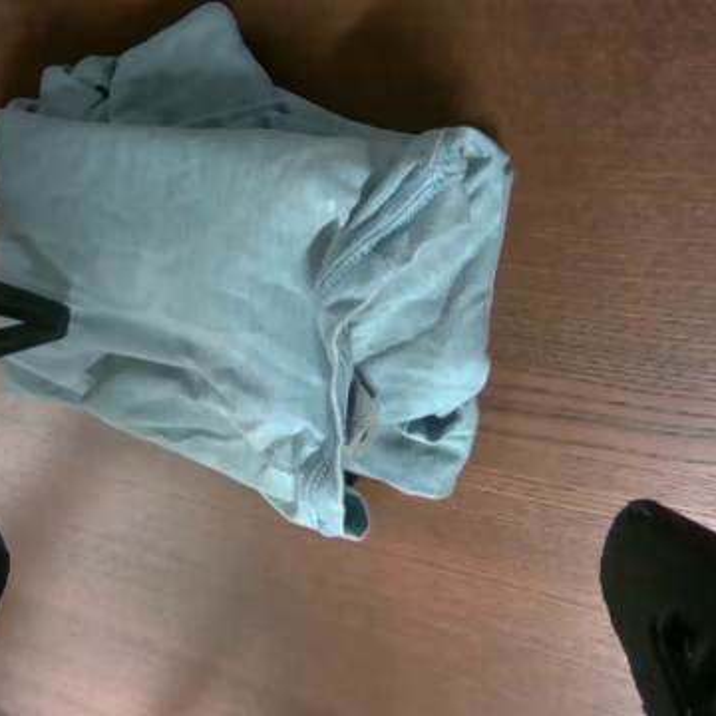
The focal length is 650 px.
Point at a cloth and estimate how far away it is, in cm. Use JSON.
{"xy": [259, 237], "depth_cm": 21.6}
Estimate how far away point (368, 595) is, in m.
0.315
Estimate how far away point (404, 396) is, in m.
0.229
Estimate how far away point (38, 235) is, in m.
0.256
